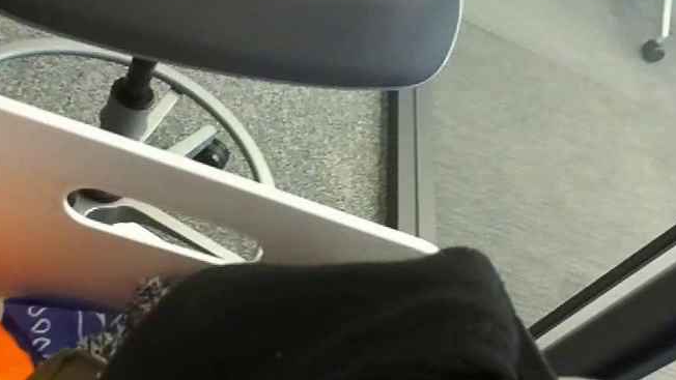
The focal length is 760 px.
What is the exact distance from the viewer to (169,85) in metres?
1.186

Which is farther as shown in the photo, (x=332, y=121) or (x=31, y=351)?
(x=332, y=121)

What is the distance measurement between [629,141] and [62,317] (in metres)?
2.070

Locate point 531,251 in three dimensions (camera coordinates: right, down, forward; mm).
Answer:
(445, 142, 1743)

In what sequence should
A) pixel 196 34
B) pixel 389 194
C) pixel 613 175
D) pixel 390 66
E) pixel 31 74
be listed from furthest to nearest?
pixel 613 175
pixel 389 194
pixel 31 74
pixel 390 66
pixel 196 34

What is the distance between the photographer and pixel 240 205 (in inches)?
14.18

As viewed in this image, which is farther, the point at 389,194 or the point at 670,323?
the point at 389,194

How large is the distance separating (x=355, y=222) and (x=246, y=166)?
3.628 ft

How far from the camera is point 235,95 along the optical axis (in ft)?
5.225

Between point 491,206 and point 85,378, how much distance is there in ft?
4.922

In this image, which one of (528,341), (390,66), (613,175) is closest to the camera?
(528,341)

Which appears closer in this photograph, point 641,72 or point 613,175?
point 613,175

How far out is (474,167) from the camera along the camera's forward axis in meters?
1.826

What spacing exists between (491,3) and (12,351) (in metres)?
2.103

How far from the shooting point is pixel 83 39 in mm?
555

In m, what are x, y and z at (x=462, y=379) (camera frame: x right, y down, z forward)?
(0.023, 0.034, 0.135)

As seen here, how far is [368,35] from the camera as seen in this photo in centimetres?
60.8

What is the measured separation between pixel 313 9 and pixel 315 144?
3.441 ft

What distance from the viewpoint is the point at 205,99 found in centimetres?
119.2

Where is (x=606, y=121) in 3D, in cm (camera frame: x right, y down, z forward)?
(77.1, -19.4, 221.1)

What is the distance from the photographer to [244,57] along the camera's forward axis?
0.573 m

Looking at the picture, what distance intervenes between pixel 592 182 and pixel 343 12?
1570mm

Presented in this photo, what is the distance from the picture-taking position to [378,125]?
5.814 ft
